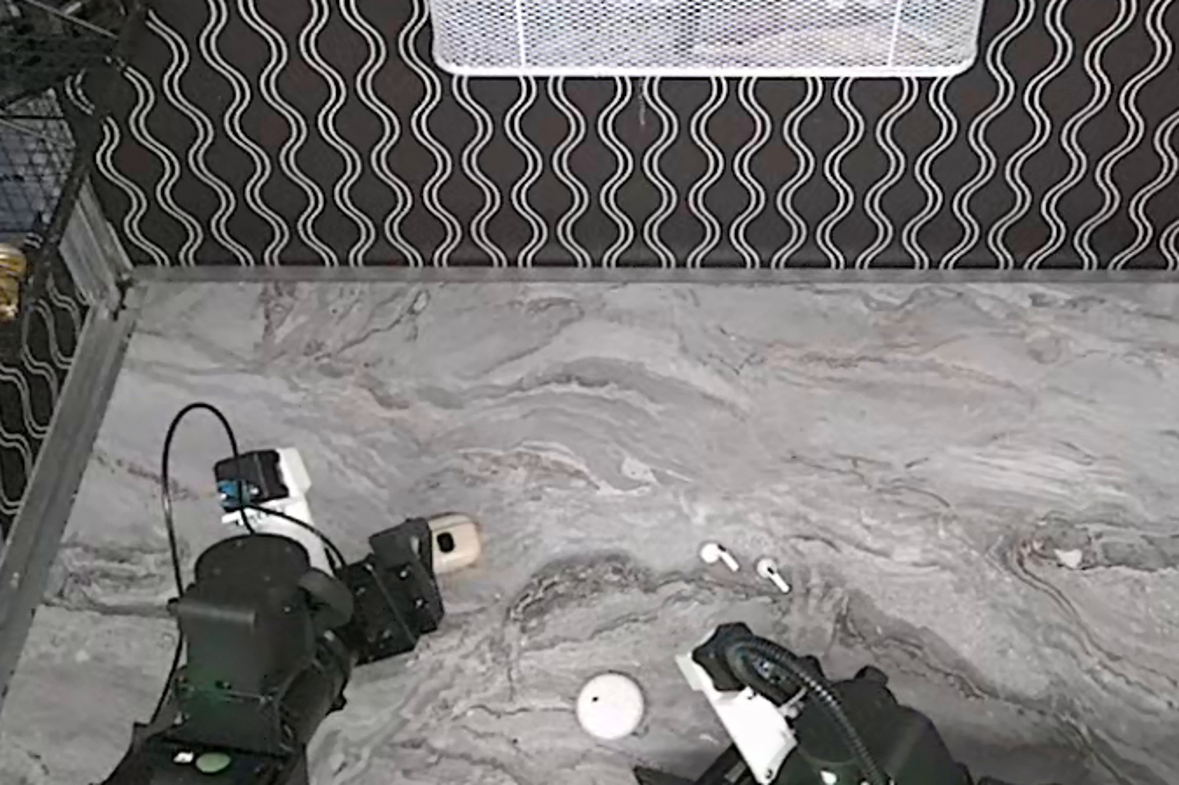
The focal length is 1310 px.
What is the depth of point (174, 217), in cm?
122.7
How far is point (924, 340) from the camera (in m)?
1.192
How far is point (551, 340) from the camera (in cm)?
118.3
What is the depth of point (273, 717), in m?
0.654
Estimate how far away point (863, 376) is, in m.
1.166
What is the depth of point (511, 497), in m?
1.071
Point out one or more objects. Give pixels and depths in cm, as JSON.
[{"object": "small brass object", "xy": [4, 263], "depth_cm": 83.2}]
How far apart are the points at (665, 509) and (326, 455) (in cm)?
29.1
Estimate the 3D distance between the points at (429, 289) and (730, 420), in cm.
31.6
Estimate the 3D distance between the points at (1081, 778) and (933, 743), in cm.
31.8
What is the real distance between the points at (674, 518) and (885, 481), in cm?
17.9
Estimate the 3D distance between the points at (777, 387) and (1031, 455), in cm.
22.4
